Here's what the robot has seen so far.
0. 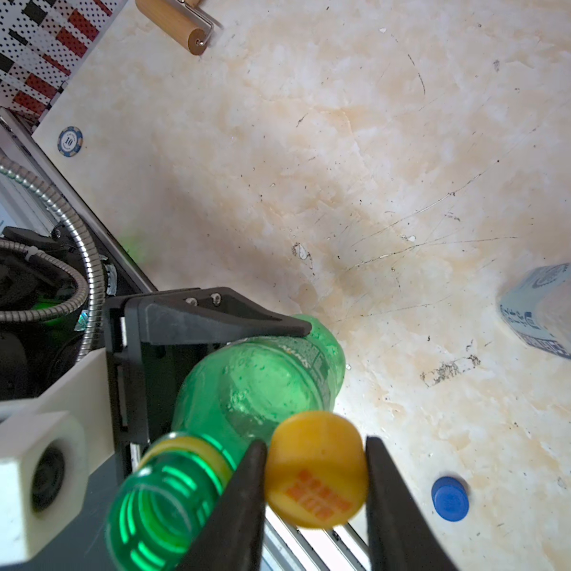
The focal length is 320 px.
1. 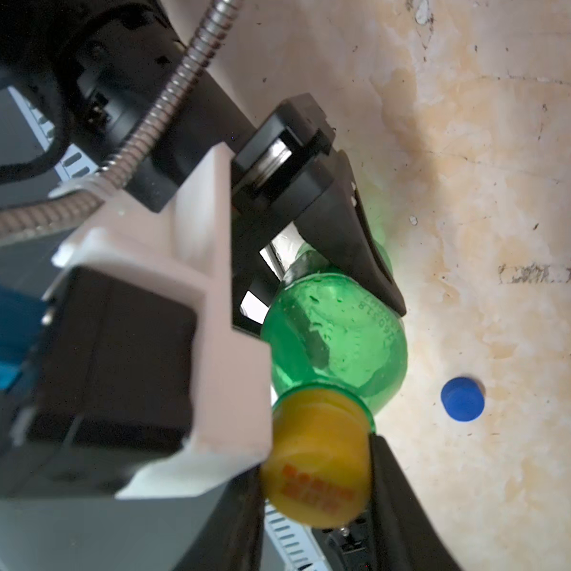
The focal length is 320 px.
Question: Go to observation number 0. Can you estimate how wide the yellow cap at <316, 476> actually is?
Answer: 2.6 cm.

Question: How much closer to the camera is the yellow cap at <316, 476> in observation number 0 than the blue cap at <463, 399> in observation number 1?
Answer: 18.3 cm.

